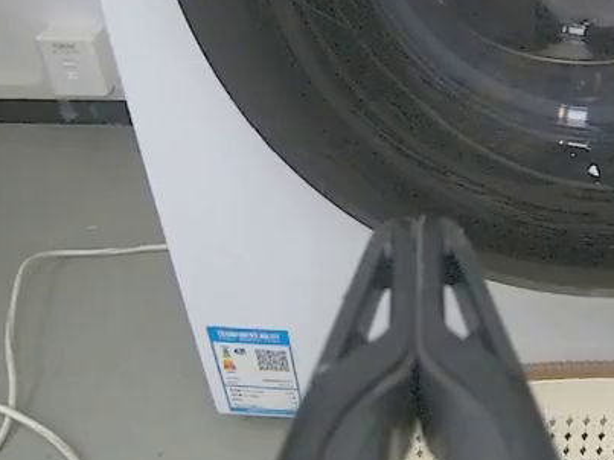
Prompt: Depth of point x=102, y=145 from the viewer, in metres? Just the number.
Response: 1.185

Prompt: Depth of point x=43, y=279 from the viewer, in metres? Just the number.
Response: 0.950

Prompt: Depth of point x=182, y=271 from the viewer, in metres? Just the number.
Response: 0.593

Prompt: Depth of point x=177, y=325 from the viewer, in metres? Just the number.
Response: 0.845

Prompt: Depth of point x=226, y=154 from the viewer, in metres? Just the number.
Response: 0.513

